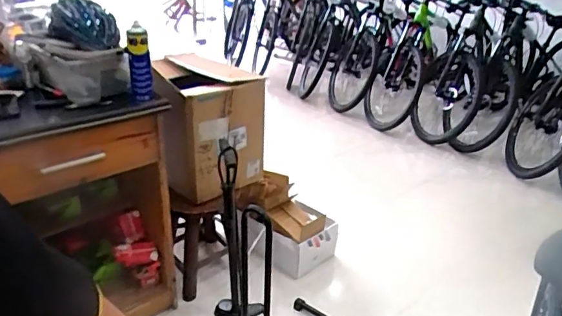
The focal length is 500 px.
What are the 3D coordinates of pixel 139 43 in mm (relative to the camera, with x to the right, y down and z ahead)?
(-422, -342, 1514)

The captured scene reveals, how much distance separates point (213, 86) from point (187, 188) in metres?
0.588

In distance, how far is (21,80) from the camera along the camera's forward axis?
1.676m

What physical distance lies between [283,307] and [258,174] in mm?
607

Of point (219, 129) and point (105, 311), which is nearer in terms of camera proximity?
point (105, 311)

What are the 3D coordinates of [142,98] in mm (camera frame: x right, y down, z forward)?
(-435, -186, 1594)

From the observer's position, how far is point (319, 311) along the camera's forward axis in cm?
200.1

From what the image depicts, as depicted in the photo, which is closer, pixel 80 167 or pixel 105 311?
pixel 105 311

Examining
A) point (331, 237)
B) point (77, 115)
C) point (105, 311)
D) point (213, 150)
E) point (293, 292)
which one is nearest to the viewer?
point (105, 311)

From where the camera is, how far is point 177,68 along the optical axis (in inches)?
81.44

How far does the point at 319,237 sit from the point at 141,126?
1051 mm

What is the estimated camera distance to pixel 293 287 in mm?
2103

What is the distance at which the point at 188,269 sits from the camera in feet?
7.098

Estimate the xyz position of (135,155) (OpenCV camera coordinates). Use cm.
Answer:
(-46.1, -0.9, 159.5)

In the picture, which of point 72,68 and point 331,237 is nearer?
point 72,68

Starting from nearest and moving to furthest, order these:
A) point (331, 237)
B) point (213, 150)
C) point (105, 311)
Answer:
point (105, 311)
point (213, 150)
point (331, 237)

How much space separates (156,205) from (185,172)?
1.370 ft

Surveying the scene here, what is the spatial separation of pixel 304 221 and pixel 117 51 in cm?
110.7

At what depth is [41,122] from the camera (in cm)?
163.7

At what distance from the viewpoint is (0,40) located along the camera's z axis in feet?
5.537

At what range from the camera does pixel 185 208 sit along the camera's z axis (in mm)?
2015

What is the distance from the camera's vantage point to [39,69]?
1.667m

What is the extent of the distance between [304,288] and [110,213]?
869mm
